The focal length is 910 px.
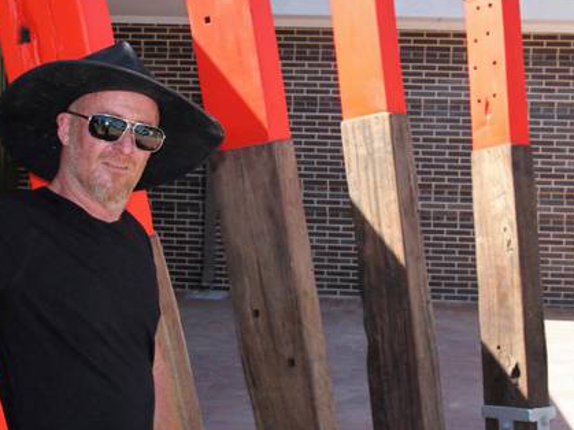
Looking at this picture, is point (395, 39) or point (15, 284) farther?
point (395, 39)

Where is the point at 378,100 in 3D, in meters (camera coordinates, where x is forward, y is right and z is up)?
(2.93, 0.30, 0.37)

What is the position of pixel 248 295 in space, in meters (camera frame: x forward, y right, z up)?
(2.45, -0.10, -0.22)

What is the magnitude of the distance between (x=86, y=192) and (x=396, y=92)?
4.38 ft

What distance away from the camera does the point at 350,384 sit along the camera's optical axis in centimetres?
682

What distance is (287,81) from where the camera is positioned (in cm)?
1038

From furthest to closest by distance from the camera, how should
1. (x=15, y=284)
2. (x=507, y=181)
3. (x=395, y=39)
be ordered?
1. (x=507, y=181)
2. (x=395, y=39)
3. (x=15, y=284)

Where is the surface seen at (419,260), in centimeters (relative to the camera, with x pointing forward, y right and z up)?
(307, 45, -15)

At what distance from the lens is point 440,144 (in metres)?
10.2

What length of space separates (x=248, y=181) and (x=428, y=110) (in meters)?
7.99

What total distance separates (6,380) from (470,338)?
7070 mm

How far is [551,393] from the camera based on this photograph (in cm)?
663

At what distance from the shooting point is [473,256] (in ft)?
33.5

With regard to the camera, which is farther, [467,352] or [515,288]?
[467,352]

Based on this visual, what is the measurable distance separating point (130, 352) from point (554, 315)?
845cm

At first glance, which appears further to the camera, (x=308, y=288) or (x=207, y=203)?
(x=207, y=203)

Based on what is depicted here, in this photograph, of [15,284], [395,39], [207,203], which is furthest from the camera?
[207,203]

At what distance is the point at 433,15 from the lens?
30.8 ft

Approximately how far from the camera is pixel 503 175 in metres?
3.97

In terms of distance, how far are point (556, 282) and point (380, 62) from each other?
7.89 meters

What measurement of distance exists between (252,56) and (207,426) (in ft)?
12.6

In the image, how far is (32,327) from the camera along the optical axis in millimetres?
1777

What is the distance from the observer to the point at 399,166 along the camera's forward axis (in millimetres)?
2973
